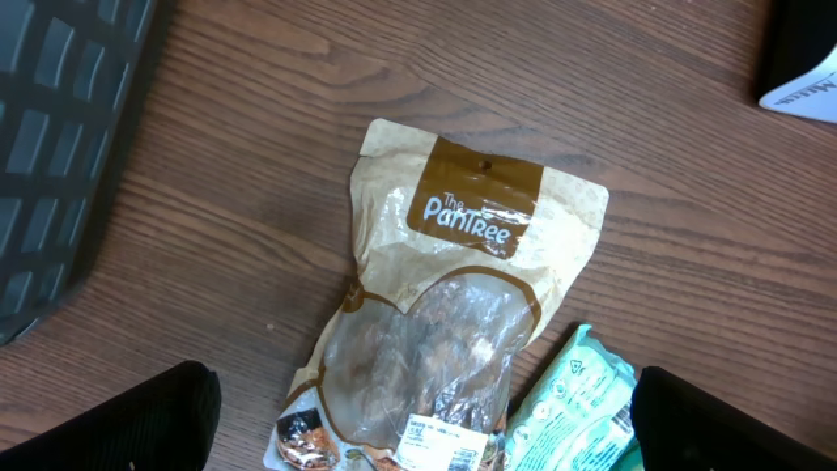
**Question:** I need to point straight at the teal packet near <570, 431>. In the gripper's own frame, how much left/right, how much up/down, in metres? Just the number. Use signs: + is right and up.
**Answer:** [0.097, -0.158]

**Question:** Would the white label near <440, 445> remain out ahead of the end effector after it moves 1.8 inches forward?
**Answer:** yes

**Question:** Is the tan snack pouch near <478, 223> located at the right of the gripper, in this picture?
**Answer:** yes

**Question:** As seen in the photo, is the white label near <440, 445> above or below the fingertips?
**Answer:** below

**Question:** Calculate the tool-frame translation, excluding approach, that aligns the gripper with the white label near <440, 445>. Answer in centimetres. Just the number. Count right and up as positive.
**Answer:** [1.2, -14.7]

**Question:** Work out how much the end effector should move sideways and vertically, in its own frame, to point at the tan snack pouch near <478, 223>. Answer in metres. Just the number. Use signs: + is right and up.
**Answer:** [0.035, -0.031]

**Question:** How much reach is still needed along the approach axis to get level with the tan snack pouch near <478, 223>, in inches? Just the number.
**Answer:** 6.2

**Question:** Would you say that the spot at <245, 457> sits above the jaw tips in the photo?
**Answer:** no

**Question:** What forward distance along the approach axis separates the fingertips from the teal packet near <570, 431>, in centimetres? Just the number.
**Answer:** 11.7

